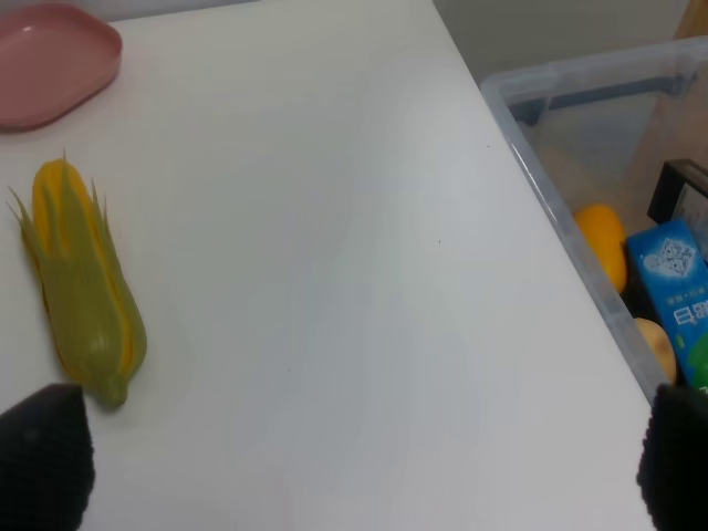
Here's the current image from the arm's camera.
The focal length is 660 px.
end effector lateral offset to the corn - Left: 158 millimeters.
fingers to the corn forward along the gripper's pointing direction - 259 millimeters.
